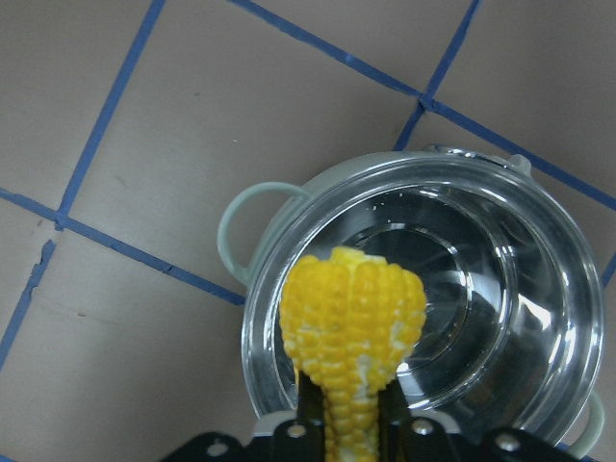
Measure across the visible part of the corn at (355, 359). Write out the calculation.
True size ≈ 3.9 cm
Opposite edges: (283, 334), (395, 373)
Apparent size = √((395 - 283)² + (373 - 334)²) = 119 px
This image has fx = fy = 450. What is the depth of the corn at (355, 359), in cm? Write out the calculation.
Distance from the camera = focal length · true size / apparent size = 450 · 3.9 / 119 = 14.7 cm
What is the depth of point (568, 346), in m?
0.292
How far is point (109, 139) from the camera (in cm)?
38.3
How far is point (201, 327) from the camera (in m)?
0.408
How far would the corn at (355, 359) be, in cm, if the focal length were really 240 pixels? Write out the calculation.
Distance from the camera = focal length · true size / apparent size = 240 · 3.9 / 119 = 7.9 cm
